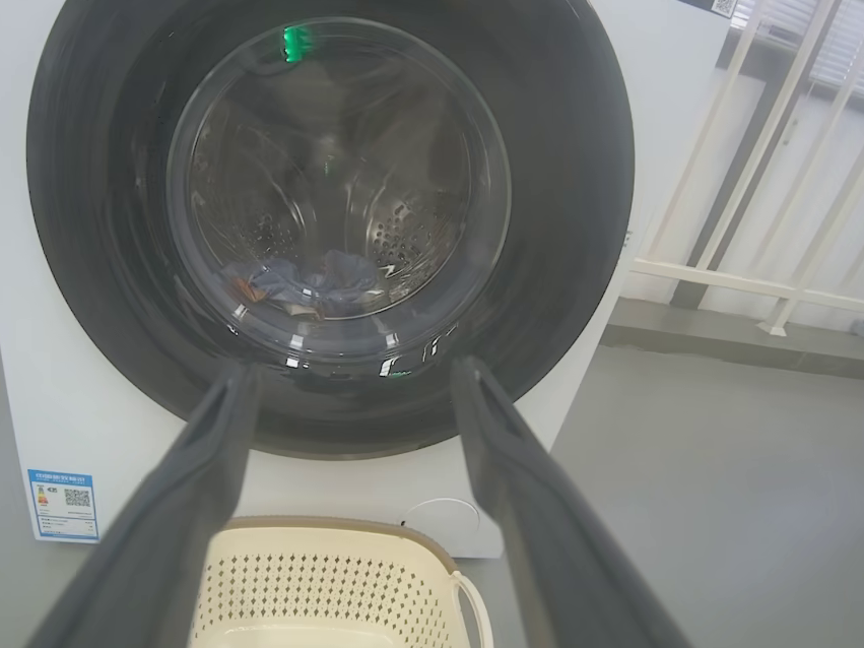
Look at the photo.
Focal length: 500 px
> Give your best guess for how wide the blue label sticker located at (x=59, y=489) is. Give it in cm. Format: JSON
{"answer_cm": 6.9}
